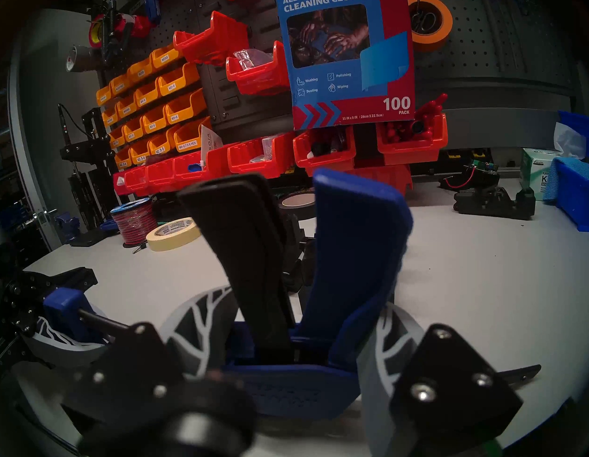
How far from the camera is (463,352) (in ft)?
0.197

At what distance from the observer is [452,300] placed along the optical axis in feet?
0.631

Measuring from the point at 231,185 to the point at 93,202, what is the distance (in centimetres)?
89.1

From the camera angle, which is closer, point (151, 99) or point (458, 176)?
point (458, 176)

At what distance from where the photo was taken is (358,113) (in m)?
0.322

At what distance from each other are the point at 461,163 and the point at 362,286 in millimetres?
637

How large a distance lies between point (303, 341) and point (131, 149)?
2.677ft

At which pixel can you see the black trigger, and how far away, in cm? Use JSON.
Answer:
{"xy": [245, 250], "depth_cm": 7.5}

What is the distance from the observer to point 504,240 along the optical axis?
250 millimetres

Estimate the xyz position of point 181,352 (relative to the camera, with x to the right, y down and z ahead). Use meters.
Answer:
(-0.038, 0.041, 0.070)

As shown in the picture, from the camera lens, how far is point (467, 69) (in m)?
0.384

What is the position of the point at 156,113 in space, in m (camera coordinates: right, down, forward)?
(-0.396, -0.331, 0.595)

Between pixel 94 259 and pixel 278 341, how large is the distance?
55.8 cm

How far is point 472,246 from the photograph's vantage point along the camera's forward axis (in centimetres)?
25.6

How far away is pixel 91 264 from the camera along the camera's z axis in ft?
1.388

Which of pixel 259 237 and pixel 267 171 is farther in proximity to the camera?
pixel 267 171

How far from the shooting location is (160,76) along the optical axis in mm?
553

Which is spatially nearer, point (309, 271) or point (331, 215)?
point (331, 215)
